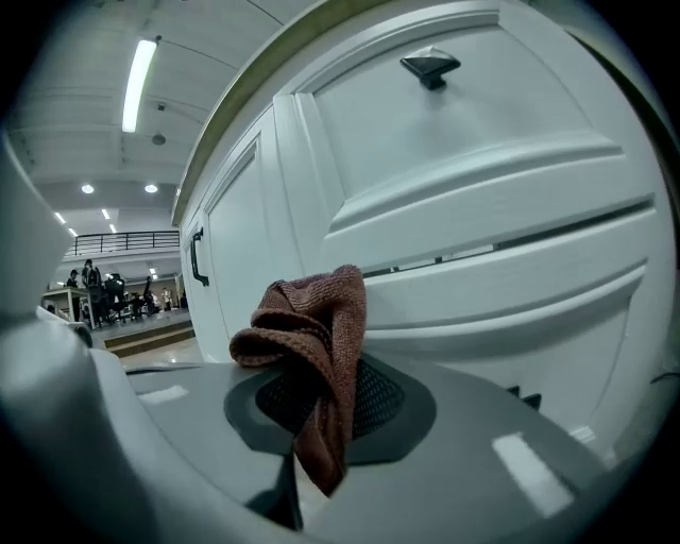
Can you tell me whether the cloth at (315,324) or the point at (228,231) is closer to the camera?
the cloth at (315,324)

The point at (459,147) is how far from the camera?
approximately 0.066 m

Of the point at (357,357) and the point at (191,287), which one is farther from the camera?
the point at (191,287)

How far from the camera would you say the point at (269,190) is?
approximately 0.146 m

